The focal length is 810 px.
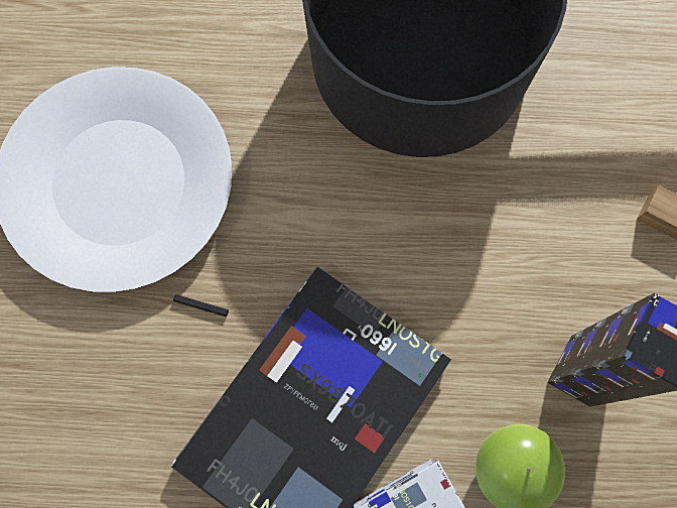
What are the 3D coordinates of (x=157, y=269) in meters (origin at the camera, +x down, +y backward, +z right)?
(0.013, -0.657, -0.145)

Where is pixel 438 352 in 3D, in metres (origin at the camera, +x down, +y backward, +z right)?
(0.078, -0.640, 0.079)

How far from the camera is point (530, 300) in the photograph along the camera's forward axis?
66.4 cm

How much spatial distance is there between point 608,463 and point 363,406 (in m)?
0.20

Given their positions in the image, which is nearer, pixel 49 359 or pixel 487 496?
pixel 487 496

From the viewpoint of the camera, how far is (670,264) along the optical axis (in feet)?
2.20

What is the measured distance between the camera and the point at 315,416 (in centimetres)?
63.0

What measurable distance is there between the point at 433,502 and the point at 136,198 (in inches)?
13.54

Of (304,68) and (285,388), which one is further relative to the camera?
(304,68)

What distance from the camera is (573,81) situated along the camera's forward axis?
2.329ft

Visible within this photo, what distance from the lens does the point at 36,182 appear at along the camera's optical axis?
2.247 feet

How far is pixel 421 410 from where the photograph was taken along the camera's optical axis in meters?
0.65

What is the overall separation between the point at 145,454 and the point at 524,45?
46.9cm

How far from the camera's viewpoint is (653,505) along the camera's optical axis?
62.5 centimetres

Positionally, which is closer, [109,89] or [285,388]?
[285,388]

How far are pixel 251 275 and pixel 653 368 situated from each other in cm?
33.1

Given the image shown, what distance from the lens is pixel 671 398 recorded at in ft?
2.11

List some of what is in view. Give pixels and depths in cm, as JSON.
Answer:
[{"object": "box", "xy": [632, 354], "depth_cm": 46.8}, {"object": "book", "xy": [313, 405], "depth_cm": 63.2}, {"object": "plate", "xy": [112, 179], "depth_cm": 68.9}, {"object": "block", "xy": [669, 213], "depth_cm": 65.7}]
